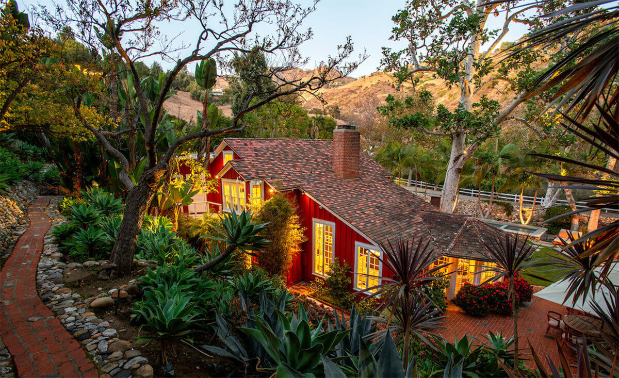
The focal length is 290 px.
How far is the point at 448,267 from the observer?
1170cm

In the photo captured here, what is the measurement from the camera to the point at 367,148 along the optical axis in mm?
41812

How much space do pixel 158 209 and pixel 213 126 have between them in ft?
15.9

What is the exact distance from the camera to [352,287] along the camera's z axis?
11.3m

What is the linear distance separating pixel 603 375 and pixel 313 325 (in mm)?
4772

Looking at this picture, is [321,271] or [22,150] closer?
[321,271]

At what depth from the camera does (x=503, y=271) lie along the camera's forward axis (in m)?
5.16

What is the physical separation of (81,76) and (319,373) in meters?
9.30

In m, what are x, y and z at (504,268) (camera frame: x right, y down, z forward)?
(3.37, 1.38, 5.01)

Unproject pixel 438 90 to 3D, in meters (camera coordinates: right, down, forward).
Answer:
(32.36, -24.67, 72.50)

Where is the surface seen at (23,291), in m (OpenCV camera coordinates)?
(-4.94, 1.77, 5.00)

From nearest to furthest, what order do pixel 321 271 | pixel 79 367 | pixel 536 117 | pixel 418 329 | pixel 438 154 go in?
pixel 79 367
pixel 418 329
pixel 321 271
pixel 536 117
pixel 438 154

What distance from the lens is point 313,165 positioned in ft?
46.8

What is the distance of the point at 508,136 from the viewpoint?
105 feet

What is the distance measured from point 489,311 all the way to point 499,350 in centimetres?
627

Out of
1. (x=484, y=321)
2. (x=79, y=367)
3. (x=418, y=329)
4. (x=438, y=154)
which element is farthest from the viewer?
(x=438, y=154)

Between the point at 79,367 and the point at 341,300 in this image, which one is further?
the point at 341,300

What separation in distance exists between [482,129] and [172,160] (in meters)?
13.5

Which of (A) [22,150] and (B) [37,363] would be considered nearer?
(B) [37,363]

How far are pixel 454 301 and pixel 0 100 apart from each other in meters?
15.6

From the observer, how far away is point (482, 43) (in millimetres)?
13727

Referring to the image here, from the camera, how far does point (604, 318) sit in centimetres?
376

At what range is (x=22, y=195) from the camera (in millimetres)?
11203
